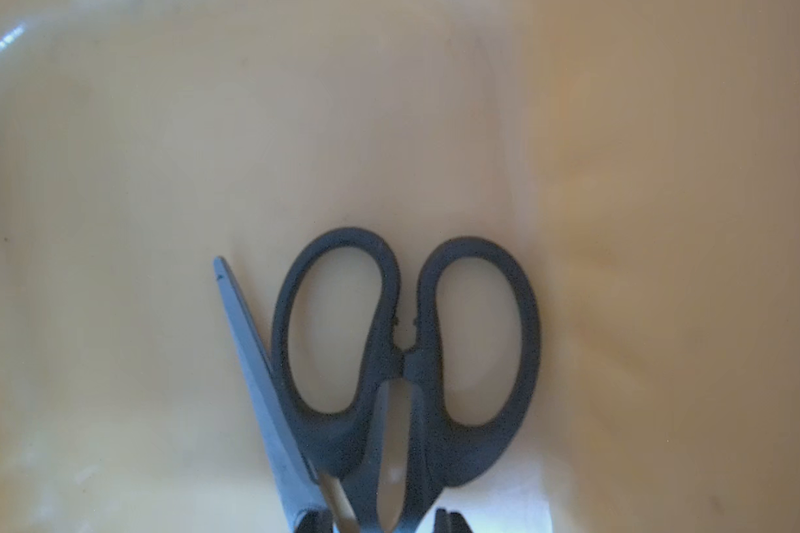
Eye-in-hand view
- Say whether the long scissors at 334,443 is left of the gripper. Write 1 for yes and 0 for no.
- 1
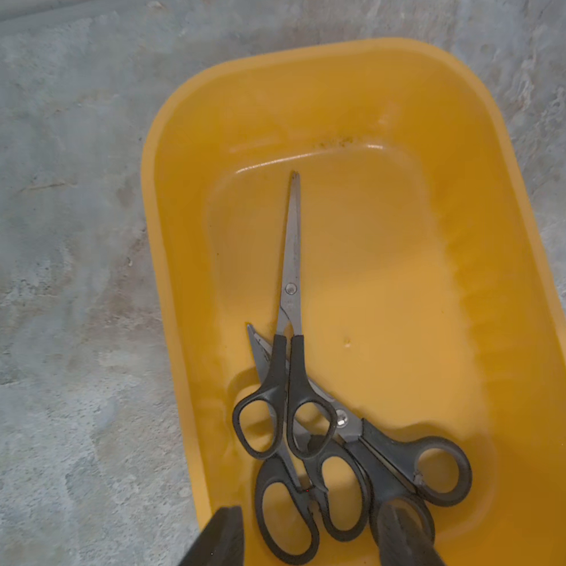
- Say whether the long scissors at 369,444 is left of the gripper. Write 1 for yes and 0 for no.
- 0
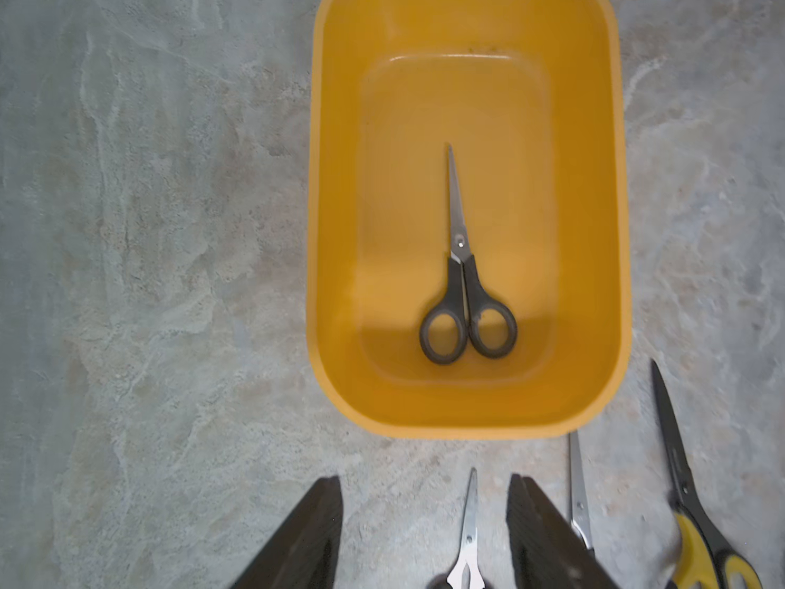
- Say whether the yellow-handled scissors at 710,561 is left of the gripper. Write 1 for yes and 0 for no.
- 0
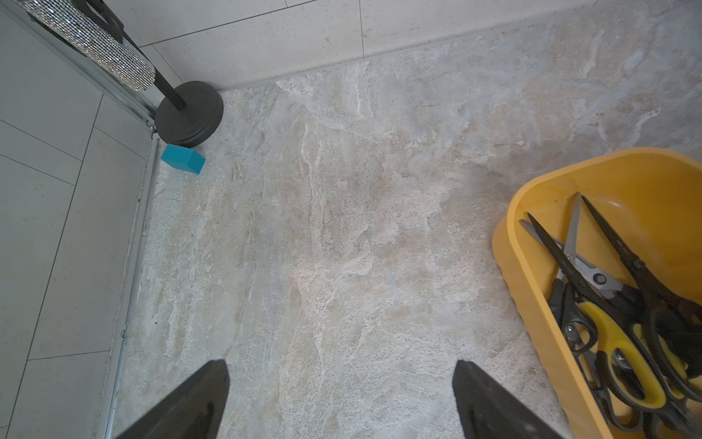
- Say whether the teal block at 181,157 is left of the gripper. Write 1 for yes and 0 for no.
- 1
